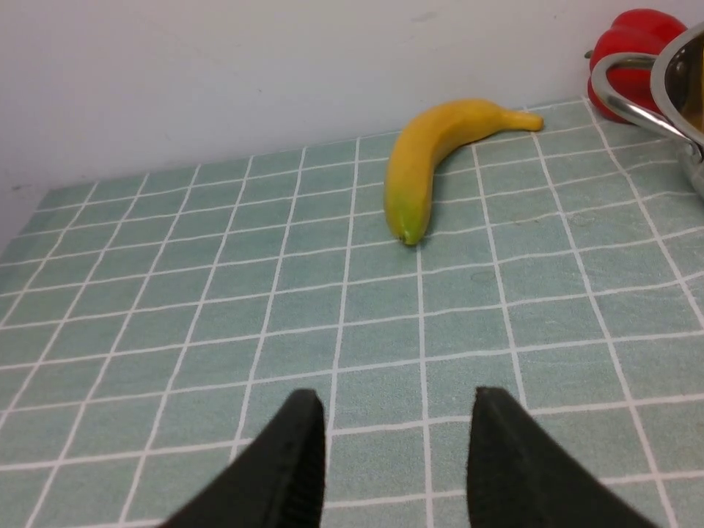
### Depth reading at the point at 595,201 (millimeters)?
400 mm

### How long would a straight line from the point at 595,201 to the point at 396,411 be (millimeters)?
192 mm

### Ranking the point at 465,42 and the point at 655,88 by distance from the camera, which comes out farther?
the point at 465,42

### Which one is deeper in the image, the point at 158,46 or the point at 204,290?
the point at 158,46

